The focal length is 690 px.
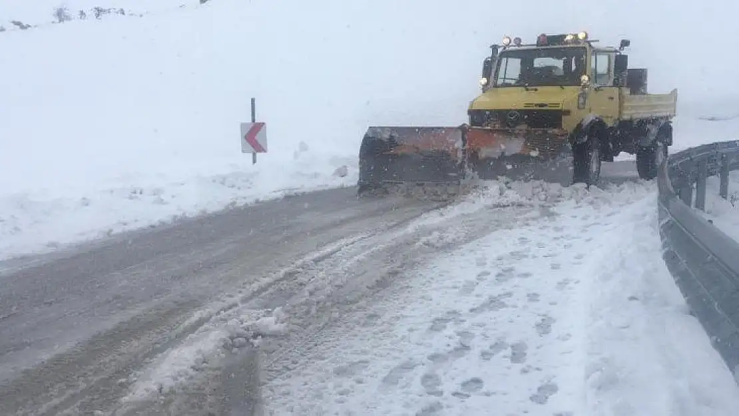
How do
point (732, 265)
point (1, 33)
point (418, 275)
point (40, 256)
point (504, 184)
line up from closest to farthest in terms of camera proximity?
point (732, 265)
point (418, 275)
point (40, 256)
point (504, 184)
point (1, 33)

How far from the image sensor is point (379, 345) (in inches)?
182

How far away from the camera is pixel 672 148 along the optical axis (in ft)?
63.8

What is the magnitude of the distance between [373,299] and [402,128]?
5651 mm

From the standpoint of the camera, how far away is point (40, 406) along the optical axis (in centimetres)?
389

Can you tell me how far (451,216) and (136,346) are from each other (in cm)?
480

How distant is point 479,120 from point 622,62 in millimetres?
2612

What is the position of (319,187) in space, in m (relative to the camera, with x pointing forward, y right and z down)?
(11.70, -0.85, -0.35)

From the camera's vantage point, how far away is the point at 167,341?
4.75 m

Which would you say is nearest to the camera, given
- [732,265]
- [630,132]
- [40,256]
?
[732,265]

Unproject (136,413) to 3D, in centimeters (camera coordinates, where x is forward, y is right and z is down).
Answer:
(378, -127, 112)

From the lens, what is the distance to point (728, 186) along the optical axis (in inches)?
473

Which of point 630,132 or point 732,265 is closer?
point 732,265

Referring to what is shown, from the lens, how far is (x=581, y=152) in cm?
1044

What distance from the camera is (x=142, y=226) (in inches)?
341

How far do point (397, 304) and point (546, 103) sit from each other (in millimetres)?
5981

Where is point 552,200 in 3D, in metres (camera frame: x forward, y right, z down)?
(9.48, 2.50, -0.10)

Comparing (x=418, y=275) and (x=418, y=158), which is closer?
(x=418, y=275)

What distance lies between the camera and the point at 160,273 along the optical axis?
6438mm

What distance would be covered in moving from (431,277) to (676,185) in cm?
410

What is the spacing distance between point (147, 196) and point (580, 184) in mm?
6408

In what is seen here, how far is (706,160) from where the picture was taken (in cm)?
1002

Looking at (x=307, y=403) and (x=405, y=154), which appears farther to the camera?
(x=405, y=154)
